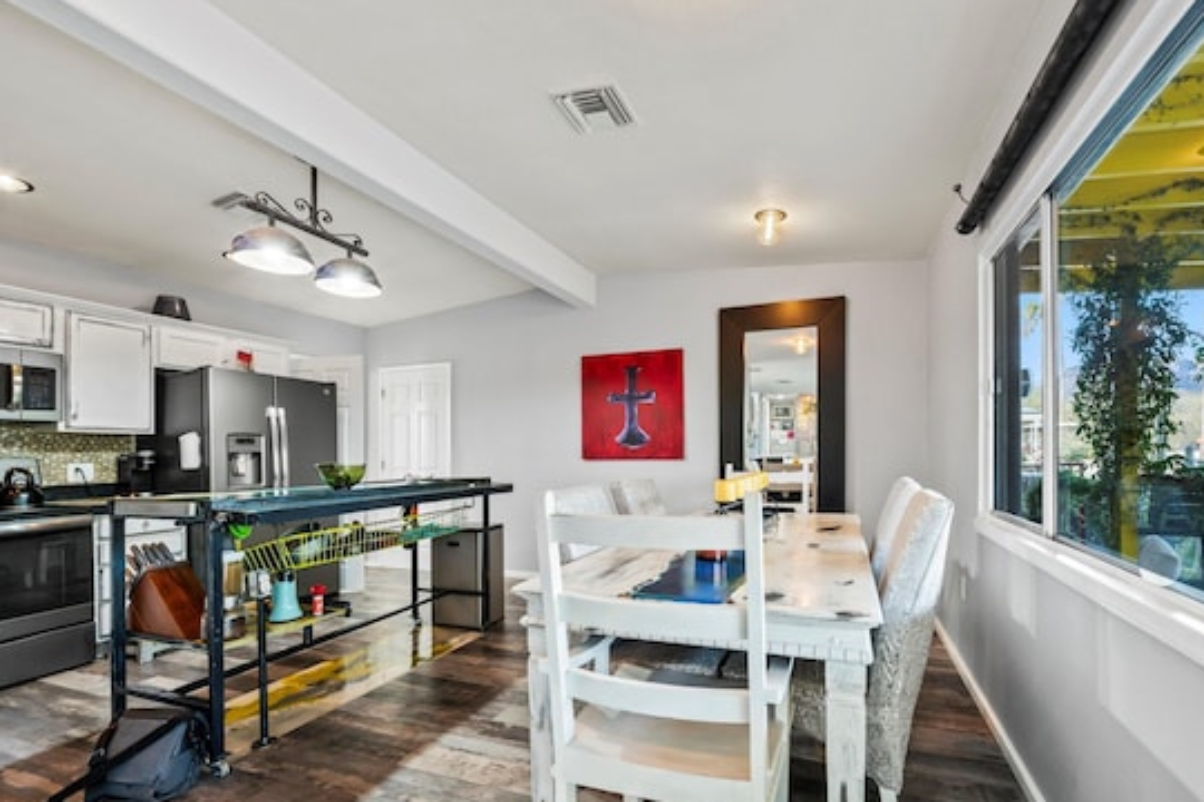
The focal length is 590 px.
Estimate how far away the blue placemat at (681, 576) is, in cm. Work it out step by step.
Opposite edges: (634, 589), (742, 585)
Actual size: about 34.8 cm
Size in the image = sqrt((742 - 634)^2 + (589 - 585)^2) = 108 px
Depth = focal length * actual size / size in the image = 590 * 34.8 / 108 = 190.1 cm
